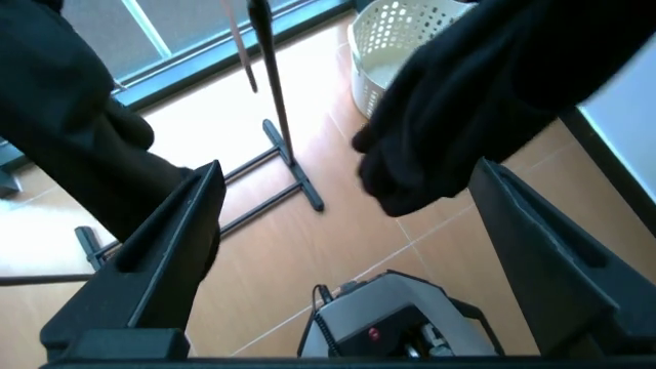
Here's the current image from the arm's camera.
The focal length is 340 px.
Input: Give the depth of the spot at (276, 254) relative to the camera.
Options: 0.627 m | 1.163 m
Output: 1.163 m
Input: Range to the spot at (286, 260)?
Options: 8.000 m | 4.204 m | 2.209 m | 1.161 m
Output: 1.161 m
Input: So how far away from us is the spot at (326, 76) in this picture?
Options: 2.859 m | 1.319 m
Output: 1.319 m
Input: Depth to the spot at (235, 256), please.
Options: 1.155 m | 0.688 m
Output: 1.155 m
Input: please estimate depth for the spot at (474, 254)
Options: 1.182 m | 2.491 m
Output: 1.182 m
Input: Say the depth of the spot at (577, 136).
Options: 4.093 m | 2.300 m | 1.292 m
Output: 1.292 m
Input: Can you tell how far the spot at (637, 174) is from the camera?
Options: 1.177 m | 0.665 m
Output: 1.177 m
